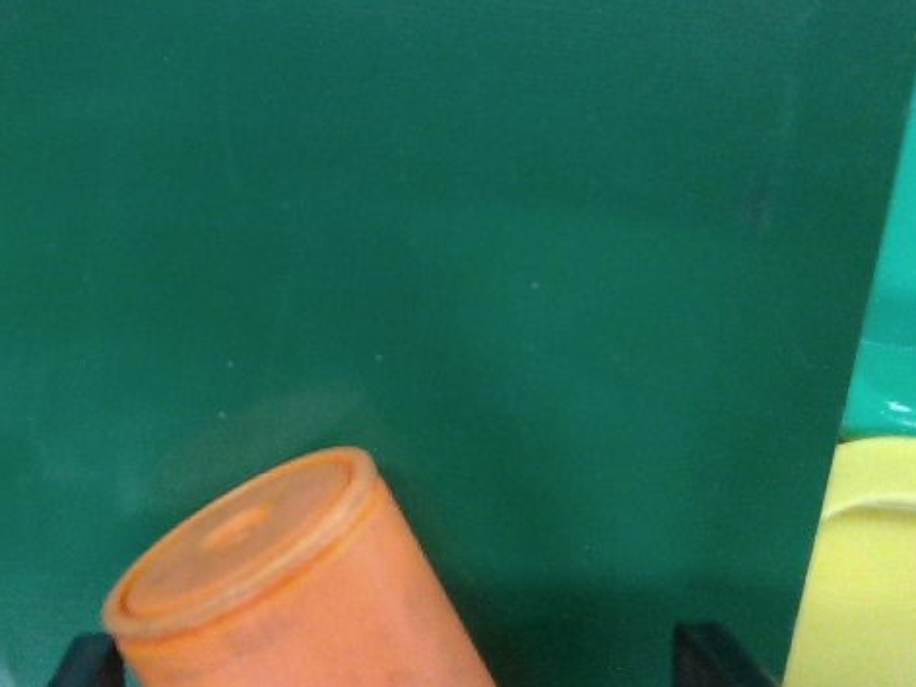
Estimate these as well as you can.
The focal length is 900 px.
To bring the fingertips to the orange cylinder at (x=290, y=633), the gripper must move 16 millimetres to the left, 20 millimetres up and 36 millimetres back.
